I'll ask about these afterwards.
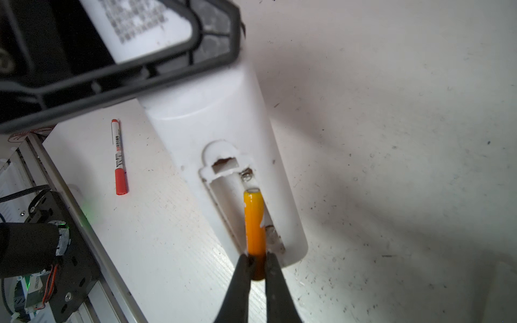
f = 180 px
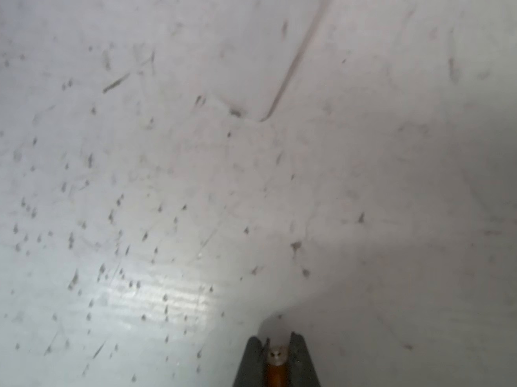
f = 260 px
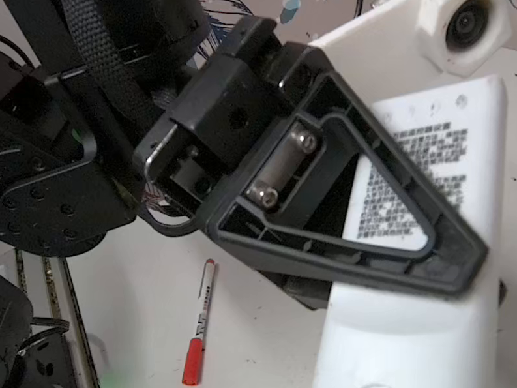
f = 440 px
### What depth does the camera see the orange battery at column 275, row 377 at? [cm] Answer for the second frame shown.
Approximately 8.8 cm.

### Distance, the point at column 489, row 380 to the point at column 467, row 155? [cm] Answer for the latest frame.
Approximately 6.0 cm.

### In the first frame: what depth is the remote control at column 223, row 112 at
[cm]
Approximately 7.1 cm.

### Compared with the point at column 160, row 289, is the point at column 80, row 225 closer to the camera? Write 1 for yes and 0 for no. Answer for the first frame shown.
0

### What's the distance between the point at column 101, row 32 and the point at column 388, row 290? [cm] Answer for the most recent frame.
Approximately 14.7 cm.

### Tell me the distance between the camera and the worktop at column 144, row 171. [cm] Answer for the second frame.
Approximately 10.0 cm.

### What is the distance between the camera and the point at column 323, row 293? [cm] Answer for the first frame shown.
Approximately 16.5 cm.

